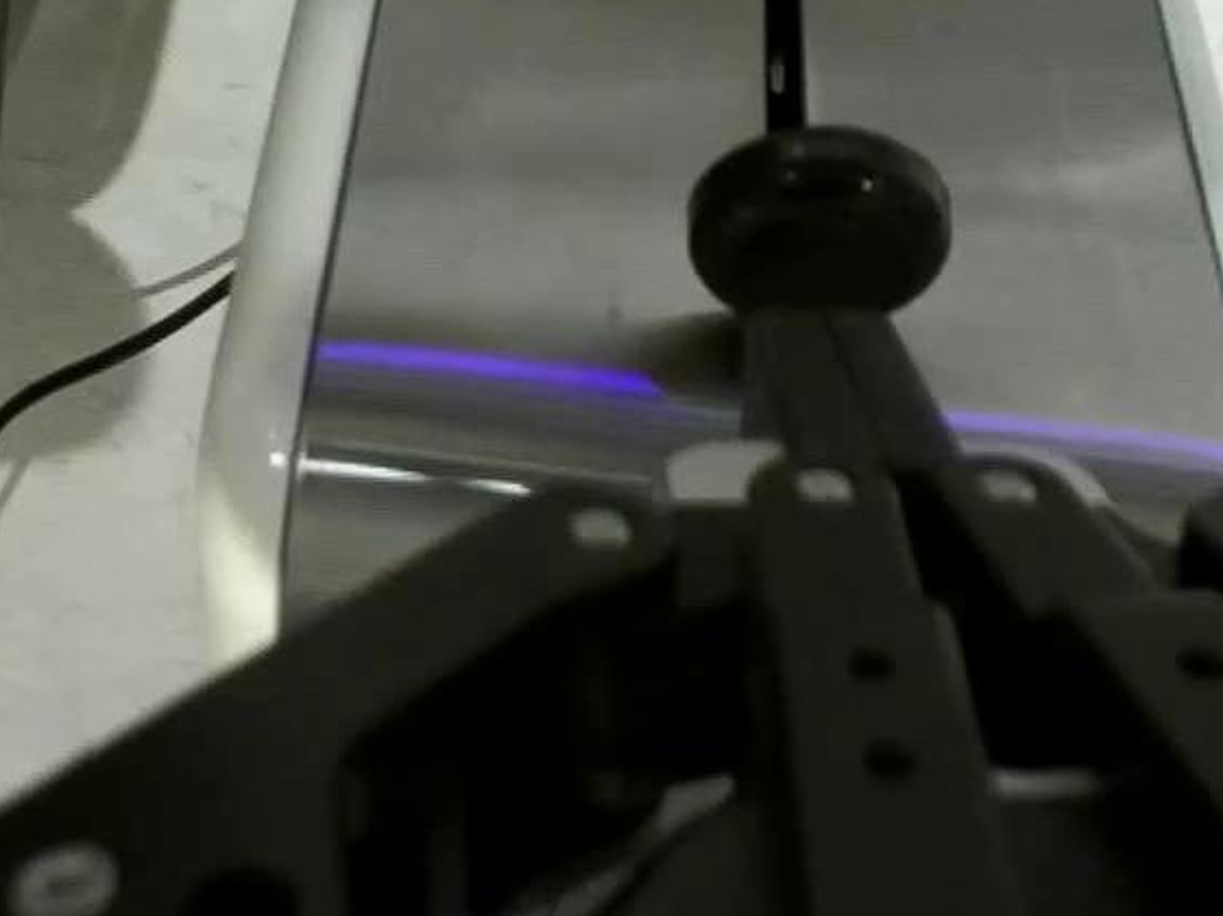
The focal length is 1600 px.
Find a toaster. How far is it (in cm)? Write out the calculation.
Position in the image: (554, 153)
Edges: (256, 187), (1190, 47)
Apparent size = √((1190 - 256)² + (187 - 47)²) = 944 px
True size ≈ 15.3 cm
Distance from the camera = focal length · true size / apparent size = 1600 · 15.3 / 944 = 25.9 cm
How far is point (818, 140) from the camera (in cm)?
19.0
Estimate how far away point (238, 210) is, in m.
0.458
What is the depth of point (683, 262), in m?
0.230
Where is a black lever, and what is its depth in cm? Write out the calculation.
Position in the image: (822, 221)
Edges: (687, 221), (949, 221)
Apparent size = 949 - 687 = 262 px
True size ≈ 3.1 cm
Distance from the camera = focal length · true size / apparent size = 1600 · 3.1 / 262 = 18.9 cm
